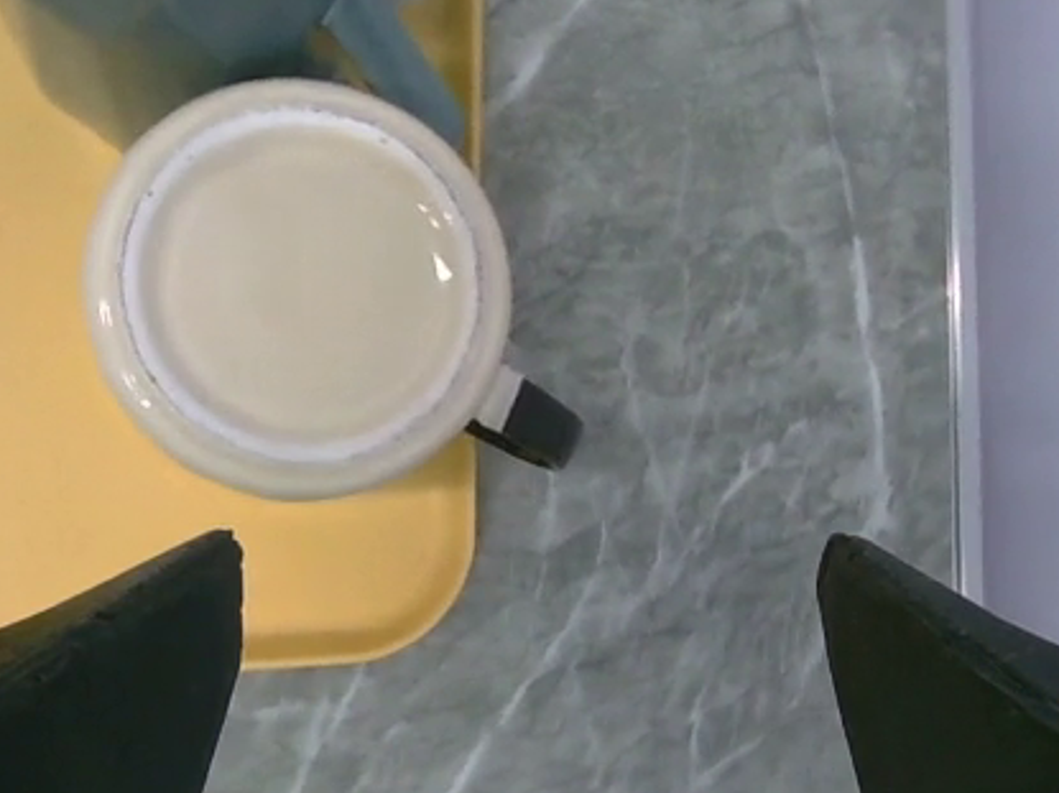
**To get the mug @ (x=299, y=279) to the horizontal middle of the wrist-camera image, which way does it need to be moved sideways?
Options: right | left**
right

**Given a maximum jaw aperture of 62mm, is the mug narrow enough to be grasped between the jaws?
Options: No | Yes**
No

